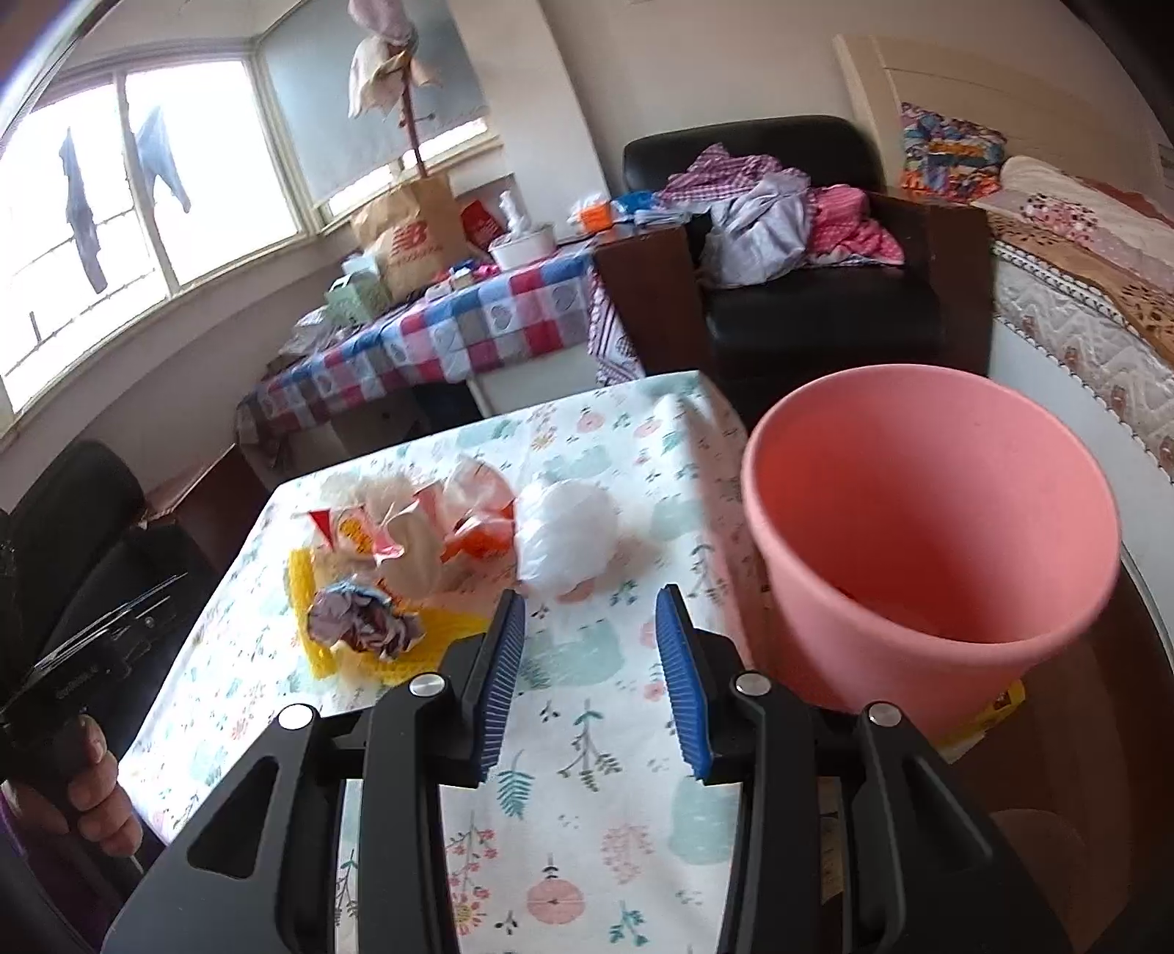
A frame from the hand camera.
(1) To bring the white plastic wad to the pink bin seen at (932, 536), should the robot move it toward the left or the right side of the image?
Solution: right
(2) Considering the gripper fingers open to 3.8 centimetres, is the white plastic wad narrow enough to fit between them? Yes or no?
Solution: no
